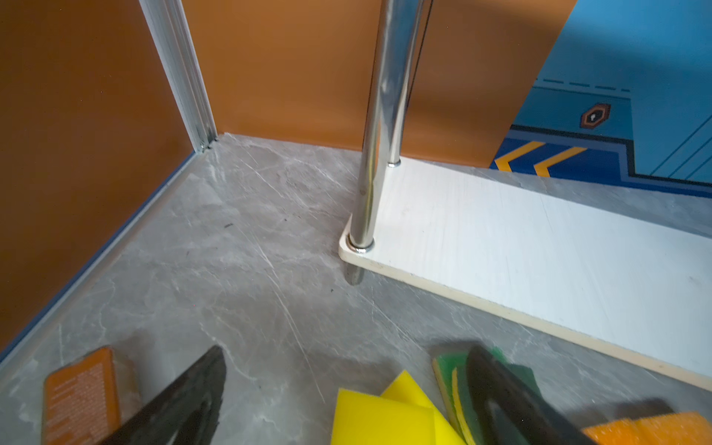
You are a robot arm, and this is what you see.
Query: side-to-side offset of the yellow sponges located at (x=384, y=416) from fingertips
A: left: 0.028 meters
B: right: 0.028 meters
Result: B
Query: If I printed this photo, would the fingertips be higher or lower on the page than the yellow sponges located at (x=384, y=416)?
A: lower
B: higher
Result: B
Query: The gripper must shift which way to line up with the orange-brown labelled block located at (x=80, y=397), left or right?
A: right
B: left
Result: B
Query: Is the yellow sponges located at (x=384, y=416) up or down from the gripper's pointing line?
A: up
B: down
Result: B
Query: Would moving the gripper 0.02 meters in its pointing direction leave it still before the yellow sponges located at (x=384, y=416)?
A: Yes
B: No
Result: A
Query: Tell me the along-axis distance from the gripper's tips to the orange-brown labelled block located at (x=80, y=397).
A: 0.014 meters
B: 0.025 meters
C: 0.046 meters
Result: C
